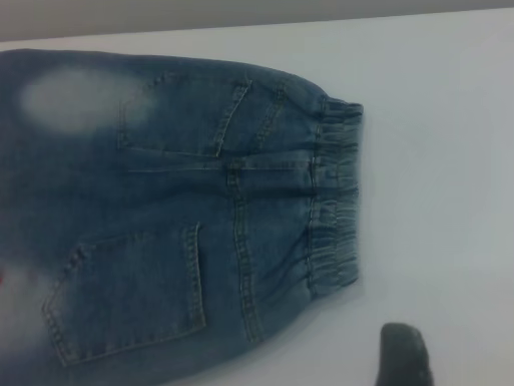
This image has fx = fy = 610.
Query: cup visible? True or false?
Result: False.
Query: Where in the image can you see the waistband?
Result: (335, 198)
